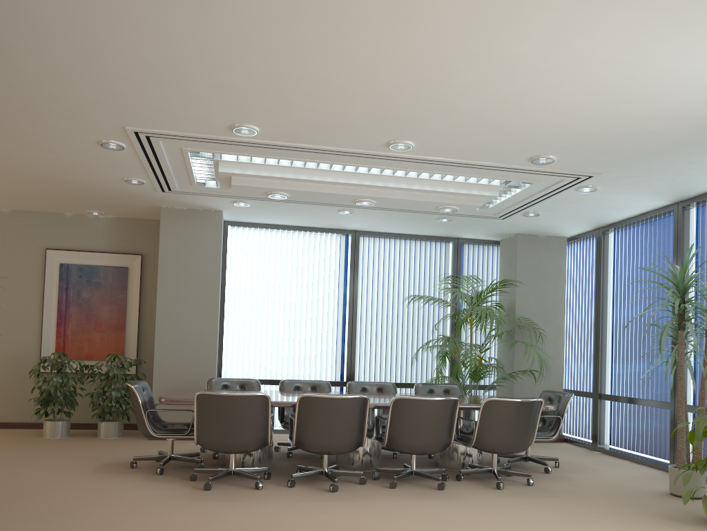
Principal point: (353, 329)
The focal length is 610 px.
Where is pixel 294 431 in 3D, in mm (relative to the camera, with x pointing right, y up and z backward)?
(-525, -894, -5410)

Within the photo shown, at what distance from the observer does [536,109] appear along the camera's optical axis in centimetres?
444

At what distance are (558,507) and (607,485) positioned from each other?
129 centimetres

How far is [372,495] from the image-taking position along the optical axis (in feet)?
17.2

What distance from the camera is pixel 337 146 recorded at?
5.39m

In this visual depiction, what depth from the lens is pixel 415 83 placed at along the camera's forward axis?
160 inches

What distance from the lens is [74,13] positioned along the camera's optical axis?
11.0 feet

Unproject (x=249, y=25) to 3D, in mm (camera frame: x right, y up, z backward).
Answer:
(-583, 1709, -3415)

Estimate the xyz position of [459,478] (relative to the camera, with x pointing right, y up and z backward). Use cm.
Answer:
(104, -144, -595)

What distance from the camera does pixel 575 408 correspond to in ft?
29.6

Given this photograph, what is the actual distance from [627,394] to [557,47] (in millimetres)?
5501

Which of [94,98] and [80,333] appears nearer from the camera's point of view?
[94,98]

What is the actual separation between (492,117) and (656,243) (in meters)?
3.89

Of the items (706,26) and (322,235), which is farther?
(322,235)

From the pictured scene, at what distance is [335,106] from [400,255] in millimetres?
4937

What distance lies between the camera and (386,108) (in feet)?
14.8

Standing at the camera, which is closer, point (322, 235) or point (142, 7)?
point (142, 7)

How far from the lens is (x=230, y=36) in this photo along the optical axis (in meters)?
3.54

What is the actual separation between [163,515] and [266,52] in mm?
3226

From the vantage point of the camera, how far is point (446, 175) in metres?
6.34

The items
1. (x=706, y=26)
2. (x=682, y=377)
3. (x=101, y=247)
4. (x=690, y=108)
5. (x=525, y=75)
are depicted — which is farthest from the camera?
(x=101, y=247)

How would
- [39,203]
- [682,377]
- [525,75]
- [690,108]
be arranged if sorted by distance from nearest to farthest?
[525,75]
[690,108]
[682,377]
[39,203]

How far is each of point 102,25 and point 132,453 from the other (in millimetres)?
4702
